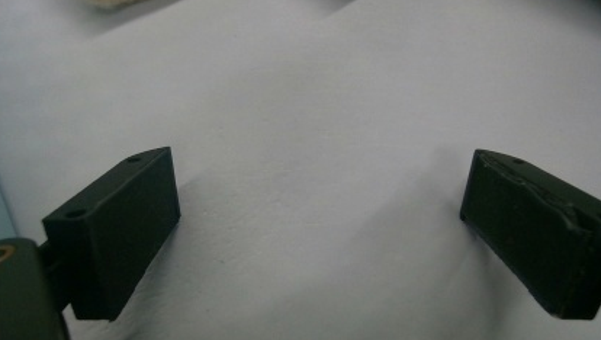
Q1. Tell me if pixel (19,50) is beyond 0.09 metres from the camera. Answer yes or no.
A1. yes

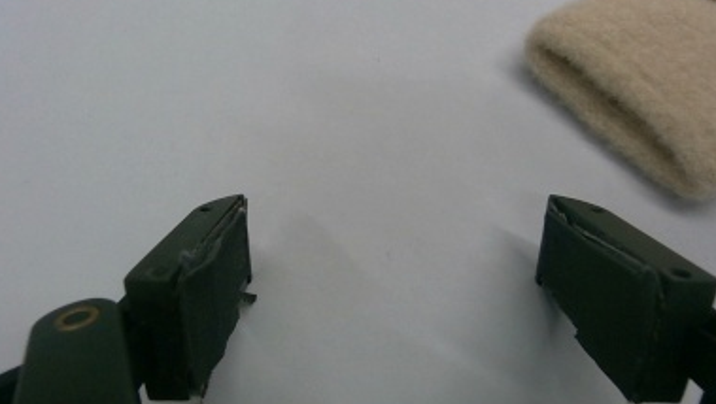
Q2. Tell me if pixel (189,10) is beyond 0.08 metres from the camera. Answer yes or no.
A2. yes

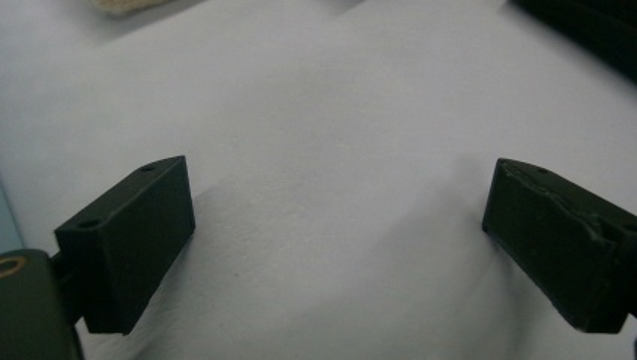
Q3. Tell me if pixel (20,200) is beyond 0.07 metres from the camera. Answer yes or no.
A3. yes

